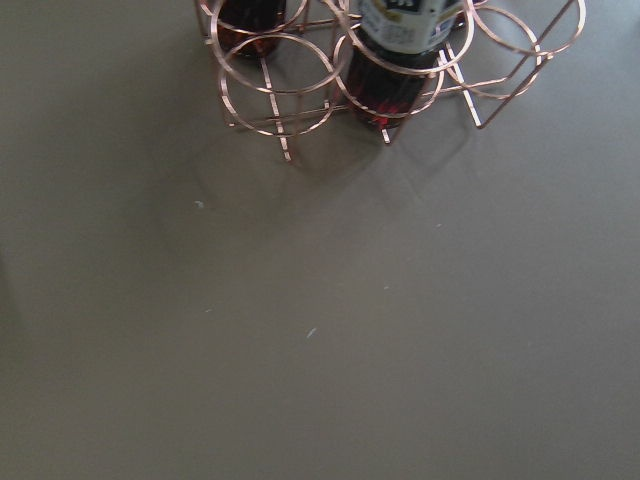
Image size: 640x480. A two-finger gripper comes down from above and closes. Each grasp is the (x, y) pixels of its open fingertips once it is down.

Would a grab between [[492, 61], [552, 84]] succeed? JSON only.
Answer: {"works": true}

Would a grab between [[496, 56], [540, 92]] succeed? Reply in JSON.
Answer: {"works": true}

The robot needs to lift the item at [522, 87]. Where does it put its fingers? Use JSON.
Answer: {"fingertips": [[498, 57], [533, 93]]}

